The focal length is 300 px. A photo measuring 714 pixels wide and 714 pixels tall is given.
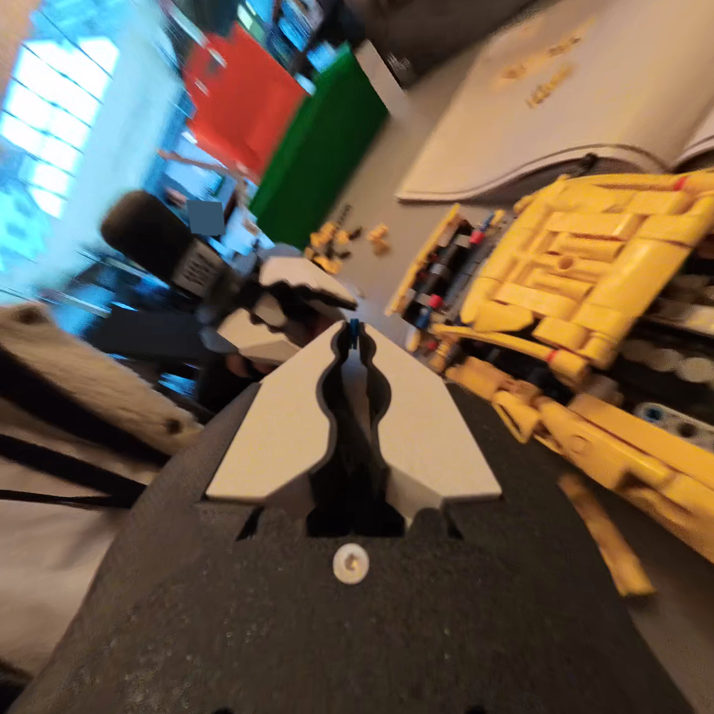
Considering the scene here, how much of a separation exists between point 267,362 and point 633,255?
6.72 inches

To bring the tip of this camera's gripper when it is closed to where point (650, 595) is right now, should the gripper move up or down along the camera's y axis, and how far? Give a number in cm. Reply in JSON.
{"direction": "down", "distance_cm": 10.2}

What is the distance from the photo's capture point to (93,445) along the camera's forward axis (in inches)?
9.79

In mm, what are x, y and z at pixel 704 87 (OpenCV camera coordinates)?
(162, -126, 140)

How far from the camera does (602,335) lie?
0.092 metres

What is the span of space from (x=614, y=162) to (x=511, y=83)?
0.197 meters

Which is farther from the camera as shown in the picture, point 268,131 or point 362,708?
point 268,131

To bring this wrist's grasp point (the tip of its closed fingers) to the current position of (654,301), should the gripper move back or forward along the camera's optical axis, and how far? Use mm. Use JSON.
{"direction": "back", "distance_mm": 50}

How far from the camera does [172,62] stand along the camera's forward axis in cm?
440.2

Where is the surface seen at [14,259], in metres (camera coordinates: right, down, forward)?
(-4.753, -1.349, 4.155)

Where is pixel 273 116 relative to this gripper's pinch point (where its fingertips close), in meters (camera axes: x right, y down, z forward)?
(-0.245, -0.694, 0.729)

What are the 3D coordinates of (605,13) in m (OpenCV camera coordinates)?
(0.173, -0.239, 0.209)

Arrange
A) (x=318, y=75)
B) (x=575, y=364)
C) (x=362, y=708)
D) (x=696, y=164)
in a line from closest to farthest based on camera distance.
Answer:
(x=362, y=708), (x=575, y=364), (x=696, y=164), (x=318, y=75)

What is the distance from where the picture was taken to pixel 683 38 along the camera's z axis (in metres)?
0.146

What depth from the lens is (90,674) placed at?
1.54 inches

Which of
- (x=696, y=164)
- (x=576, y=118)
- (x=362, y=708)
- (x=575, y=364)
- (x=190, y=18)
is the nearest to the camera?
(x=362, y=708)

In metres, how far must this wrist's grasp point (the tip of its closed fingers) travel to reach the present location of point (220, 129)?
1.009

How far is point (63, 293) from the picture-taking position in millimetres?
4703

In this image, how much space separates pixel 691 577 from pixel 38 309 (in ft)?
1.423

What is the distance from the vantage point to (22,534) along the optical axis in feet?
0.625

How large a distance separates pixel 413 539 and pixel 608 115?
0.229 m

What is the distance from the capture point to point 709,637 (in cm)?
9.7

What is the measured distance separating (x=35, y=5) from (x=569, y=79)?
5.683 metres

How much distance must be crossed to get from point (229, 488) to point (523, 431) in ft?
0.364

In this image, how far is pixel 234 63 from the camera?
79.8cm
